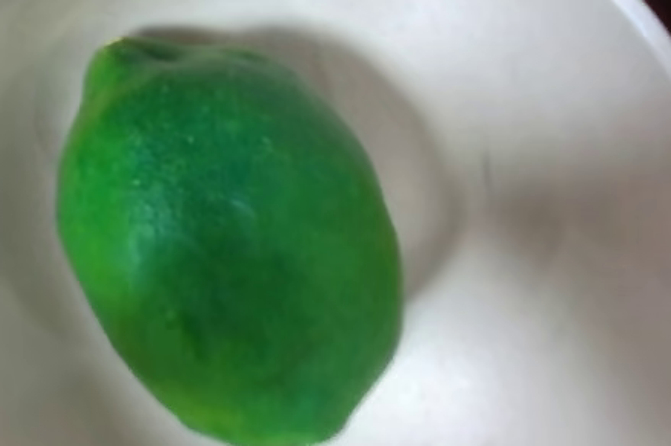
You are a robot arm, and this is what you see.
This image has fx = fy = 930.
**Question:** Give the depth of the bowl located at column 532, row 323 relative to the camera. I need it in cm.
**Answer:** Somewhere near 21 cm.

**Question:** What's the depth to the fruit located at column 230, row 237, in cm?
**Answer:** The depth is 16 cm.

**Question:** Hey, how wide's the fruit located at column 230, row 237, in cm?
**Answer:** Roughly 6 cm.

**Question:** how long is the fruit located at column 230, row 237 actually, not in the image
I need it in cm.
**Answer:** I'd guess 9 cm.

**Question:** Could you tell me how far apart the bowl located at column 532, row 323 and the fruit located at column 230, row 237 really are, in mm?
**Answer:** Roughly 86 mm.

